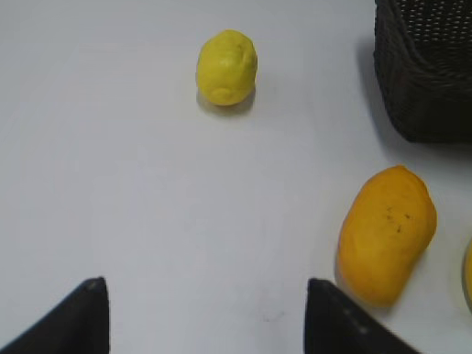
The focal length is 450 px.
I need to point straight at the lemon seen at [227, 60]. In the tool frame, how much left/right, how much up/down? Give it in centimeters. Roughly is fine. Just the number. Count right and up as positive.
(2, 4)
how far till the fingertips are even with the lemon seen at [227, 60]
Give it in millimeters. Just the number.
288
